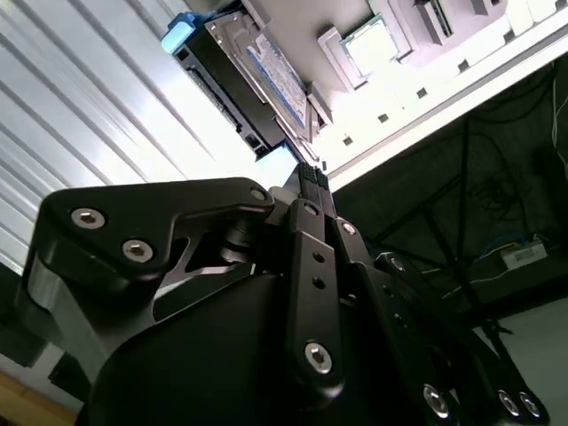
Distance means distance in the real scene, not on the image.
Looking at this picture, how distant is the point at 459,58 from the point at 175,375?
344 mm

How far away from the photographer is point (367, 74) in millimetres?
300

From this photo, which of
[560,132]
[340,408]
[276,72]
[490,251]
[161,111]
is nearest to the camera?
[340,408]

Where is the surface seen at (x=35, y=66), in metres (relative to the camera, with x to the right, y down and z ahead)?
(-0.233, -0.137, 0.326)

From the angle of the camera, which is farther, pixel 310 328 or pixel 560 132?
pixel 560 132

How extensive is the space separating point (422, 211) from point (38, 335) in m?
1.362

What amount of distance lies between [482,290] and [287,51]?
5.291ft

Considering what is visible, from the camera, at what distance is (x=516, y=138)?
118.3 cm

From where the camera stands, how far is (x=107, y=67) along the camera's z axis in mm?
324

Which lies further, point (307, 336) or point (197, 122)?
point (197, 122)

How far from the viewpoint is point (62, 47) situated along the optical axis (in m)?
0.317

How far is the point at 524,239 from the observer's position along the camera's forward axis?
1.395 m

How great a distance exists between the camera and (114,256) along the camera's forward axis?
0.224 feet

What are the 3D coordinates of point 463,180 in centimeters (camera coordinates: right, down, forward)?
(63.4, -10.8, 122.4)

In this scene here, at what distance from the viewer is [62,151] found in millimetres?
372

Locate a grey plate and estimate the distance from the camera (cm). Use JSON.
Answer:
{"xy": [297, 19], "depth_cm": 29.0}

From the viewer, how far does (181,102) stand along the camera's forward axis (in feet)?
1.112

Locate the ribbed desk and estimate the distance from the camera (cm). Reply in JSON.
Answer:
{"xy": [81, 106], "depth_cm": 34.6}

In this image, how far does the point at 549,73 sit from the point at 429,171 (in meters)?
0.454

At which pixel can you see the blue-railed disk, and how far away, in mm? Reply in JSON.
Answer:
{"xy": [256, 79], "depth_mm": 184}
